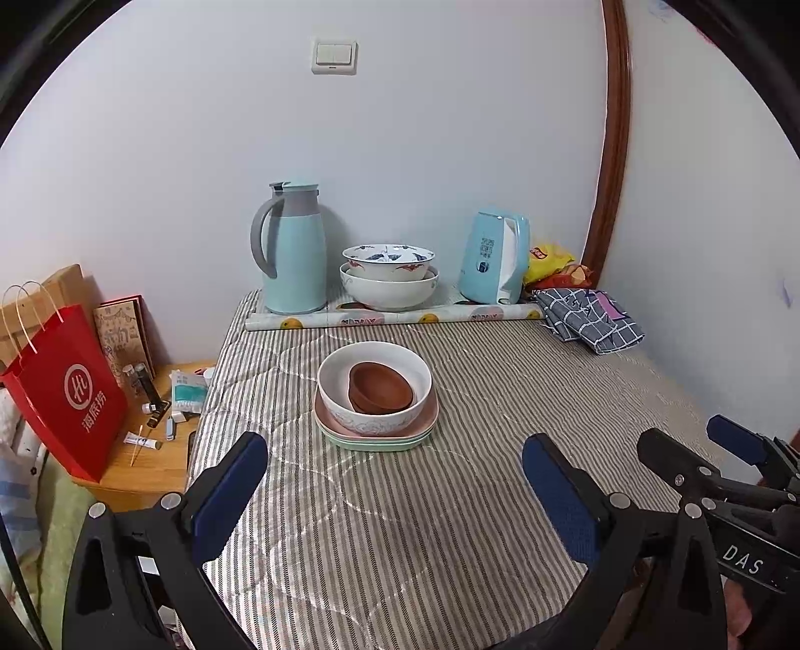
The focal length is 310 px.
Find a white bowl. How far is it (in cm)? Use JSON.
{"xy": [334, 371], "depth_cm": 34.2}
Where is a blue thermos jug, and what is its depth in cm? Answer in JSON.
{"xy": [287, 249], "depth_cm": 48.8}
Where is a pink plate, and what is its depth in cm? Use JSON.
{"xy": [426, 418], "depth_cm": 32.5}
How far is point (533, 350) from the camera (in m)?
0.535
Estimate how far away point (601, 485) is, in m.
0.296
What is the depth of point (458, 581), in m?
0.214
